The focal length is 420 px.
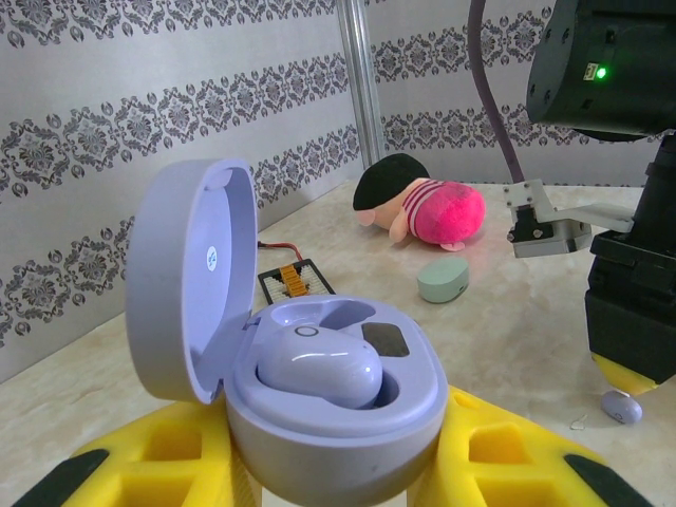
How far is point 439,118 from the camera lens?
2.524 feet

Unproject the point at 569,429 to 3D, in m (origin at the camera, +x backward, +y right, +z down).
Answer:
(-0.257, 0.149, 0.108)

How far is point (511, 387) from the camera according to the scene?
0.967ft

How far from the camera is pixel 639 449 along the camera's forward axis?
0.24 metres

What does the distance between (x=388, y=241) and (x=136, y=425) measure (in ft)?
1.63

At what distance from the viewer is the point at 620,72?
184 mm

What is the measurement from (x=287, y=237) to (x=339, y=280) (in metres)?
0.18

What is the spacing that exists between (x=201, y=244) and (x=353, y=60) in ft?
2.60

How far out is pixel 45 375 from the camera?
423 millimetres

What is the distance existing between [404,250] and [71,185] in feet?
1.28

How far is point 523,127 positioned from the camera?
688 mm

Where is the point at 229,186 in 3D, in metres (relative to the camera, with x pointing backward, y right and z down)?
(-0.105, -0.026, -0.018)

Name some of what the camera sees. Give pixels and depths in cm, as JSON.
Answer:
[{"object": "plush doll", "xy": [423, 206], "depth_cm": 49.1}, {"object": "seated earbud", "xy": [318, 364], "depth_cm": 6.9}, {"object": "black battery holder", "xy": [296, 284], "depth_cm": 44.3}, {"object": "lavender charging case", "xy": [338, 424], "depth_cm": 6.1}]

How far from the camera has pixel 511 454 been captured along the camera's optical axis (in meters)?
0.07

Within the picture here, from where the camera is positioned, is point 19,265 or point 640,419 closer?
point 640,419

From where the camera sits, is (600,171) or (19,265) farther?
(600,171)

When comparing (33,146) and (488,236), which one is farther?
(488,236)

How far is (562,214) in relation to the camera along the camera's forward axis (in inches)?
10.17
